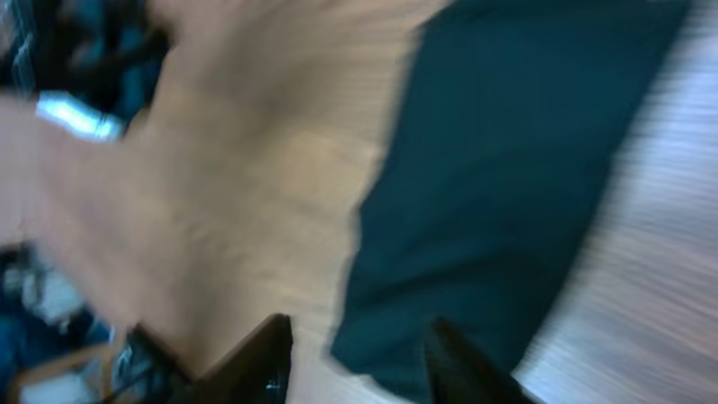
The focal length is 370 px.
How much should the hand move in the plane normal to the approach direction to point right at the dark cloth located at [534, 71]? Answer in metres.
0.119 to the right, 0.049 up
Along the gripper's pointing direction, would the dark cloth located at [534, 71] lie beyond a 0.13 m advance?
yes
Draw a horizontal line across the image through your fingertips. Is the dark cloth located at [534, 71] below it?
no
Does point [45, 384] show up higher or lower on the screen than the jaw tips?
lower
